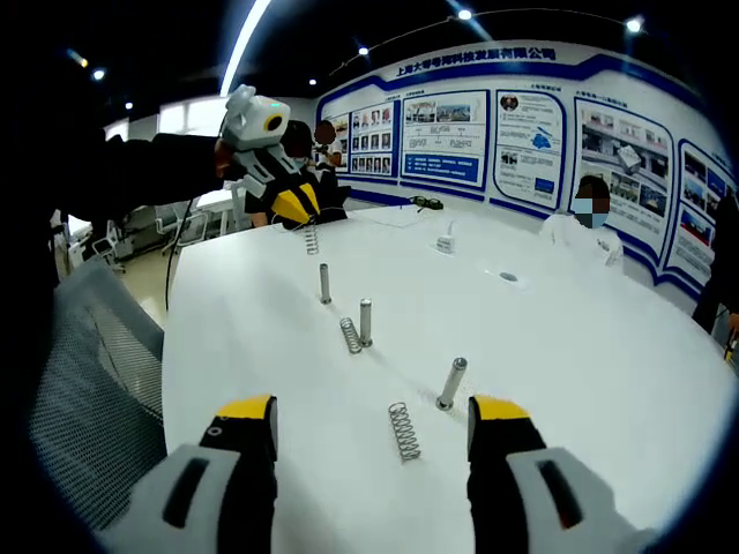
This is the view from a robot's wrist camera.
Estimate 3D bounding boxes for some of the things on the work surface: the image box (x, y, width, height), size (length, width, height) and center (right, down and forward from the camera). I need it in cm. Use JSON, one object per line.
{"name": "metal pin", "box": [436, 358, 32, 53], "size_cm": [1.3, 0.8, 5.7], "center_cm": [6.8, 9.2, 18.0]}

